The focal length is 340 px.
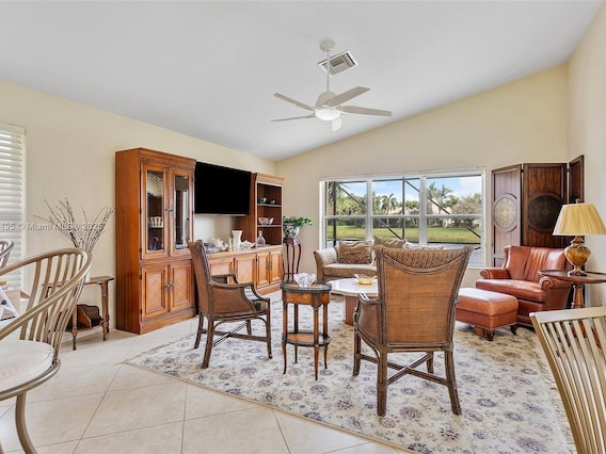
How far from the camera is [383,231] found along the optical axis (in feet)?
20.5

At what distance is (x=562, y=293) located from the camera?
3583mm

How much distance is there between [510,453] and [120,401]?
8.03 feet

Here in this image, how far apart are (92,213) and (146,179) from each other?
682 millimetres

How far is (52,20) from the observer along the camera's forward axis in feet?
7.90

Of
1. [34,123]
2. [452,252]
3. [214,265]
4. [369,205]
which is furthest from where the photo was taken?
[369,205]

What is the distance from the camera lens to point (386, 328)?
215 cm

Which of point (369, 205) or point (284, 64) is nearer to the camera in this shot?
point (284, 64)

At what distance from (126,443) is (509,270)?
15.0 ft

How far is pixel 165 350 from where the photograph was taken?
325 centimetres

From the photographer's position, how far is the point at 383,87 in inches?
174

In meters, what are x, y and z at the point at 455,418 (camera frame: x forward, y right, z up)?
(2.12, 0.96, -1.21)

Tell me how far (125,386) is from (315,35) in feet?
10.9

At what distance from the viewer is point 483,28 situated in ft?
11.3

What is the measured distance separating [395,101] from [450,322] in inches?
148

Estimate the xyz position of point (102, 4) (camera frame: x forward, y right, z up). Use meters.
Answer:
(2.34, -1.38, 1.53)

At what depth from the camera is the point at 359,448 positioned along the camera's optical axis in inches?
72.7

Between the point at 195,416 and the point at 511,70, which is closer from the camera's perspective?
the point at 195,416

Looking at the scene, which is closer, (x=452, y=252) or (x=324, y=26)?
(x=452, y=252)

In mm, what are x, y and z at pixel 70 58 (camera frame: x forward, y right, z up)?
(2820, -1922, 1401)

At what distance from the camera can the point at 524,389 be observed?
2.47 meters

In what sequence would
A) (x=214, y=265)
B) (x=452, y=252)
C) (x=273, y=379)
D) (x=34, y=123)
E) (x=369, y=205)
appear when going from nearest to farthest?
1. (x=452, y=252)
2. (x=273, y=379)
3. (x=34, y=123)
4. (x=214, y=265)
5. (x=369, y=205)

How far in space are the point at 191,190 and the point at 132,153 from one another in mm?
860
